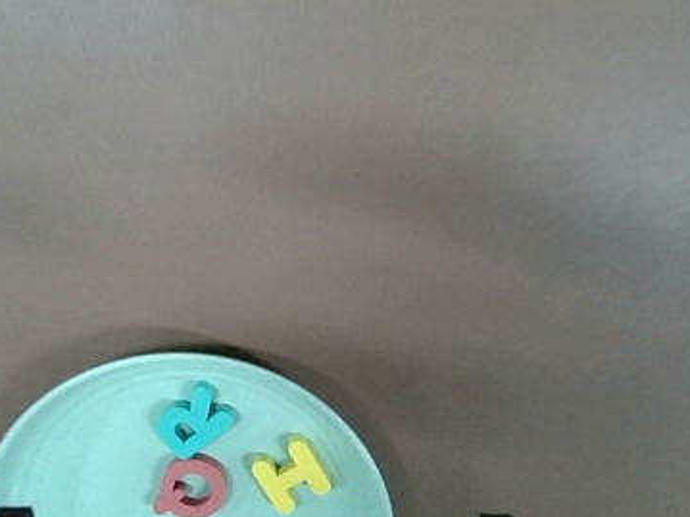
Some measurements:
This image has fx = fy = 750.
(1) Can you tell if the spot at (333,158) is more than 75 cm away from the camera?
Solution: No
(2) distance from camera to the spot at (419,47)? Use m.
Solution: Approximately 0.328 m
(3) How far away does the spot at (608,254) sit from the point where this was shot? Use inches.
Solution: Approximately 14.1 in
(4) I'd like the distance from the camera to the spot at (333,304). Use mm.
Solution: Approximately 352 mm
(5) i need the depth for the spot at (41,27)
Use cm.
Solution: Approximately 31.3 cm
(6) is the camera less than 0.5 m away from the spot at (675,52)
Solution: Yes
